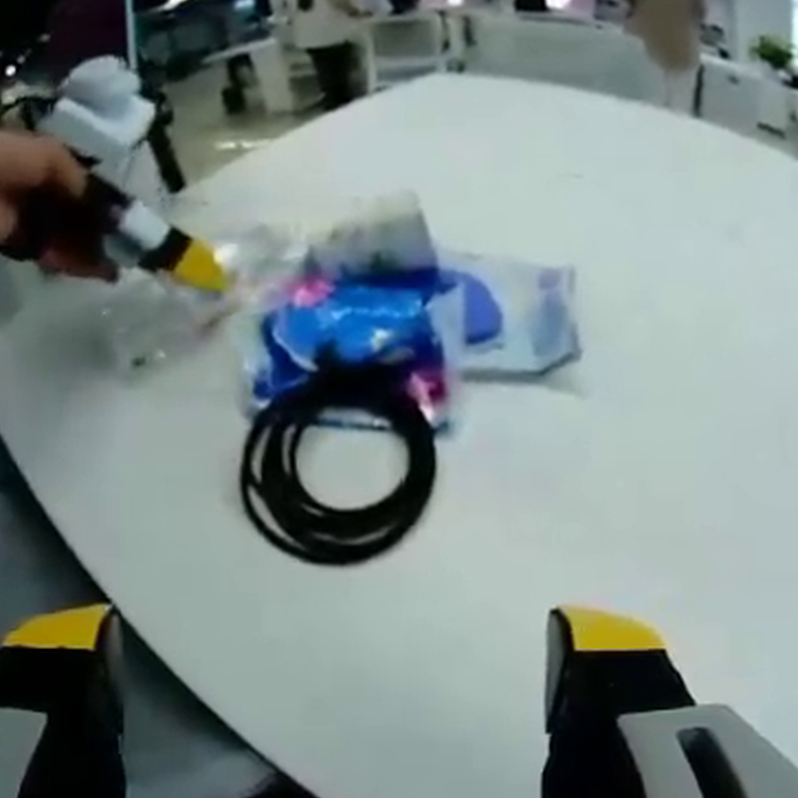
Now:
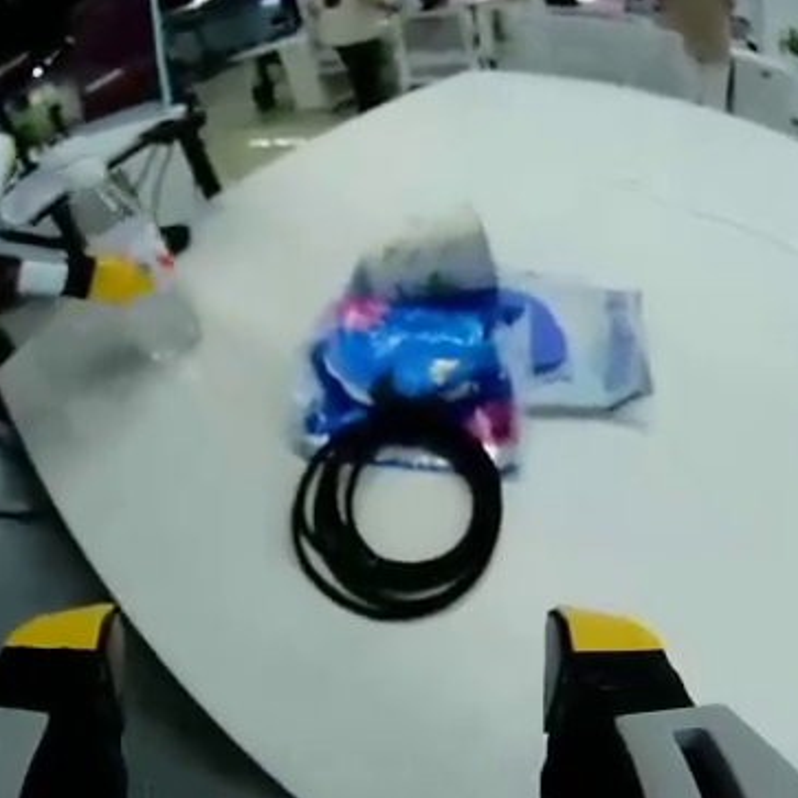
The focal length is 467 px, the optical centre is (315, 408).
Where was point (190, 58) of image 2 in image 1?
[162, 59]
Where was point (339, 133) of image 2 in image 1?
[300, 131]
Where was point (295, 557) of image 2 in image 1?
[243, 507]
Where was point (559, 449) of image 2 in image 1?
[492, 410]
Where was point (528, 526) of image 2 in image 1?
[462, 481]
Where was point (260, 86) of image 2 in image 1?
[230, 88]
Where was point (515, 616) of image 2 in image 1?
[451, 566]
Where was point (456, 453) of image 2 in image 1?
[394, 414]
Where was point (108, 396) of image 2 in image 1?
[73, 374]
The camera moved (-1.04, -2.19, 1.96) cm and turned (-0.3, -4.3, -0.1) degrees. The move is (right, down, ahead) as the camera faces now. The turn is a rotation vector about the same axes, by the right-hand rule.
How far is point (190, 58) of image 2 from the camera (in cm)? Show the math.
In image 1: (162, 59)
Lens distortion: too large to triangulate
Depth ≈ 364.8 cm
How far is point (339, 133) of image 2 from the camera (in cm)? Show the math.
In image 1: (300, 131)
Lens distortion: too large to triangulate
Depth ≈ 67.1 cm
